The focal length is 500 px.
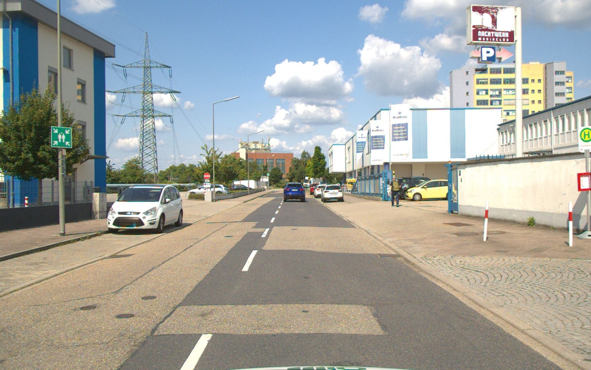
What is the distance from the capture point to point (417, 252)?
11.8m

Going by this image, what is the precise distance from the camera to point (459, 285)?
8.28 metres

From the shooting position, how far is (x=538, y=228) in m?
14.6

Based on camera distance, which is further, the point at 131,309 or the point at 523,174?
the point at 523,174

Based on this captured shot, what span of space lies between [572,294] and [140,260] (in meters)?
8.68

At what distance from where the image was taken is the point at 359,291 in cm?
766

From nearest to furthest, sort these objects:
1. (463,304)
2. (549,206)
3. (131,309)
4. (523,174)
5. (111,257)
(131,309) < (463,304) < (111,257) < (549,206) < (523,174)

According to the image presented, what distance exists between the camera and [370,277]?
28.8 ft

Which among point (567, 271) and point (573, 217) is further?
point (573, 217)

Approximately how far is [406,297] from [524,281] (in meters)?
2.27

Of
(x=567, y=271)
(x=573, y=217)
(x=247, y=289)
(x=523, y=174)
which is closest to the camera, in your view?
(x=247, y=289)

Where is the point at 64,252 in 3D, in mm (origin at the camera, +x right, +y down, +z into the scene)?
(-6200, 1764, 13041)

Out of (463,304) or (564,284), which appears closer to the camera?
(463,304)

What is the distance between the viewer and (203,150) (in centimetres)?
5270

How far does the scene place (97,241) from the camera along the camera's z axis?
619 inches

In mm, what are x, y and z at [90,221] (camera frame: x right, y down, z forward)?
(-9065, 1609, 21467)

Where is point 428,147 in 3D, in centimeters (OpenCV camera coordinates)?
(1687, -428, 6522)

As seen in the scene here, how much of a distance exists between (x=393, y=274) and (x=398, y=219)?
11.9m

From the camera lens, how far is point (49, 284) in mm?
8887

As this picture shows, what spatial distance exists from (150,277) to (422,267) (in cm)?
536

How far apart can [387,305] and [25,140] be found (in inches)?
802

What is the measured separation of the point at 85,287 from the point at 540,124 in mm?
51452

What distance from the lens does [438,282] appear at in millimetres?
8777
